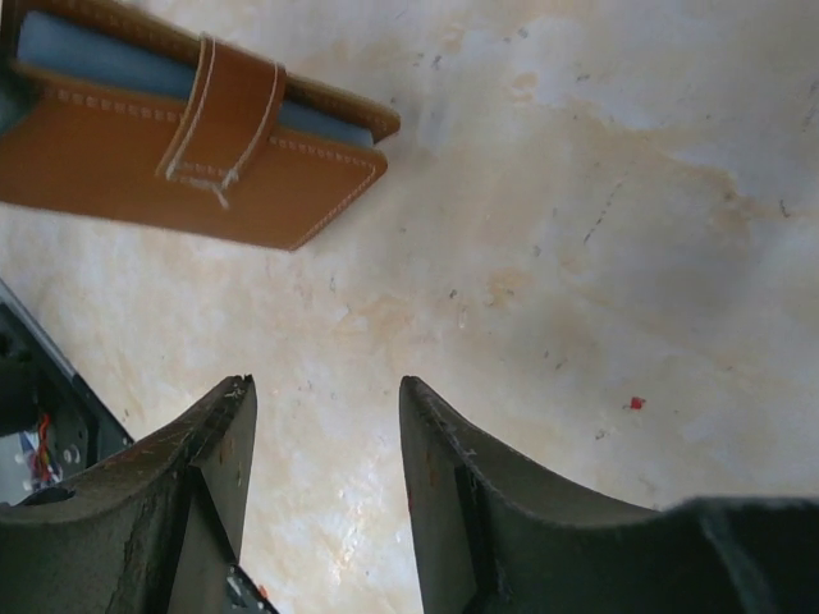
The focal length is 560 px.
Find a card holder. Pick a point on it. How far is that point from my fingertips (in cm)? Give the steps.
Where the fingertips would meet: at (323, 387), depth ≈ 14.9 cm
Card holder: at (192, 165), depth ≈ 14.3 cm
Forward = object depth − fingertip depth = 14.3 − 14.9 = -0.6 cm
Right of the fingertips ≈ -3.4 cm
Down from the fingertips ≈ -5.8 cm
Distance = √(forward² + right² + down²) = √((-0.6)² + (-3.4)² + (-5.8)²) = 6.7 cm
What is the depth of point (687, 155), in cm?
13.1
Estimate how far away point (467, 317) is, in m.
0.18
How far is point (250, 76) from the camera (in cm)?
13.5
